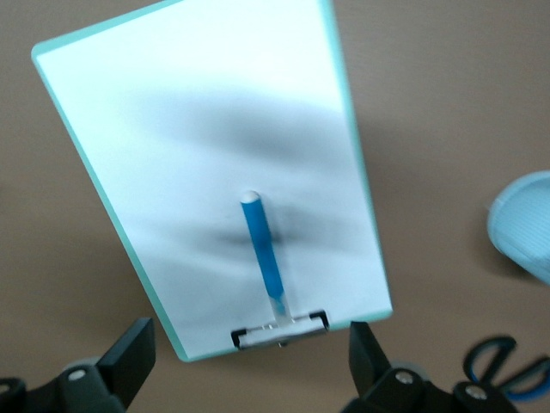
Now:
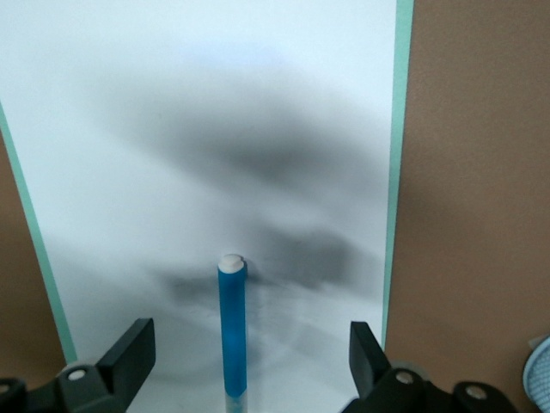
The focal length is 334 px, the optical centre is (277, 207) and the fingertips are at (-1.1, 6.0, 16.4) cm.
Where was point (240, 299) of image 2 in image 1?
[262, 222]
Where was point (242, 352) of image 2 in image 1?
[274, 262]
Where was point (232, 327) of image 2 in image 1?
[261, 243]
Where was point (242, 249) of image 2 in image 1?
[255, 186]
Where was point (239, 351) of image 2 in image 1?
[271, 262]
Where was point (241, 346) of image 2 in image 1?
[272, 258]
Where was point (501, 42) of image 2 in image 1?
out of view
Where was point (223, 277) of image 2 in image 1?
[246, 207]
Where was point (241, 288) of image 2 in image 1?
[261, 213]
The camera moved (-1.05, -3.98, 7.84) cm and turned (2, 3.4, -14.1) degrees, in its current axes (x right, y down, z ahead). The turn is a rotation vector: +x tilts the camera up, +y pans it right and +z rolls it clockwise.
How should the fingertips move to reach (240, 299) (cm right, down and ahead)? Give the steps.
In image 1: (262, 222)
Lens distortion: small
With the camera's turn undone = (262, 222) rotated by (-2, -3.4, 14.1) degrees = (238, 227)
Shift in y = 227 − 299 = -72 px
Pixels from centre = 227 − 207 = 20 px
Depth = (focal length × move down − pixels from centre × move ahead) ÷ shift = (334 × (-3.98) − 20 × 7.84) ÷ (-72) = (-1329.32 − 156.8) ÷ (-72) = -1486.12 ÷ (-72) = 20.6 cm
Right of the camera = (x − centre x) × depth ÷ focal length = (240 − 277) × 20.6 ÷ 334 = -2.3 cm
Down from the camera = (y − centre y) × depth ÷ focal length = (299 − 207) × 20.6 ÷ 334 = 5.7 cm
From the fingertips = (right, down, depth) − fingertips = (-2.3, 5.7, 20.6) − (-1.1, 6.0, 16.4) = (-1.2, -0.3, 4.2) cm
Between the fingers? no
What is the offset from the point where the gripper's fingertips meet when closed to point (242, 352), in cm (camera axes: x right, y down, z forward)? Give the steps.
In image 1: (274, 262)
Lens distortion: small
With the camera's turn undone = (274, 262) rotated by (-2, -3.4, 14.1) degrees = (239, 269)
Shift in y = 269 − 352 = -83 px
Pixels from centre = 269 − 207 = 62 px
Depth = (focal length × move down − pixels from centre × move ahead) ÷ shift = (334 × (-3.98) − 62 × 7.84) ÷ (-83) = (-1329.32 − 486.08) ÷ (-83) = -1815.4 ÷ (-83) = 21.9 cm
Right of the camera = (x − centre x) × depth ÷ focal length = (242 − 277) × 21.9 ÷ 334 = -2.3 cm
Down from the camera = (y − centre y) × depth ÷ focal length = (352 − 207) × 21.9 ÷ 334 = 9.5 cm
From the fingertips = (right, down, depth) − fingertips = (-2.3, 9.5, 21.9) − (-1.1, 6.0, 16.4) = (-1.2, 3.5, 5.5) cm
Between the fingers? no
